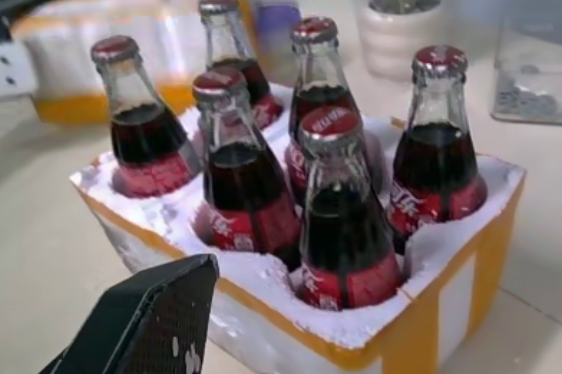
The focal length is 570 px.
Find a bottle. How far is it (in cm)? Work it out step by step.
Position in the image: (155, 152)
Opposite edges: (133, 38), (161, 193)
Apparent span = √((161 − 133)² + (193 − 38)²) = 158 px
Actual span ≈ 9.6 cm
Distance = focal length × actual span ÷ apparent span = 570 × 9.6 ÷ 158 = 34.6 cm
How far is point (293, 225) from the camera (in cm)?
33.7
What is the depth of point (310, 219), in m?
0.263
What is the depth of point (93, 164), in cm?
39.4
